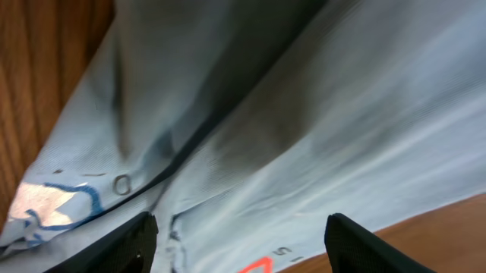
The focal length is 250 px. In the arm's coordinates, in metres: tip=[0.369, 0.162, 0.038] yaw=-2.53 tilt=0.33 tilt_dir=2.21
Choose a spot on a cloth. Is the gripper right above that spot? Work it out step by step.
Cloth: pixel (350, 137)
Spot straight below the gripper: (240, 148)
Gap right in the picture ≈ 0.055 m
Gap up in the picture ≈ 0.007 m
Picture right, in the arm's axes = (cos(yaw), sin(yaw)) = (cos(-2.53), sin(-2.53)) = (-0.819, -0.574)
Picture up, in the arm's axes = (-sin(yaw), cos(yaw)) = (0.574, -0.819)
Move = gap right × picture right + gap up × picture up = 0.055 × (-0.819, -0.574) + 0.007 × (0.574, -0.819) = (-0.041, -0.037) m
New position = tip + move = (0.369, 0.162) + (-0.041, -0.037) = (0.328, 0.125) m
Length of the move = √((-0.041)² + (-0.037)²) = 0.055 m
Lined up (within 0.02 m)? 0.055 ≥ 0.02, so no
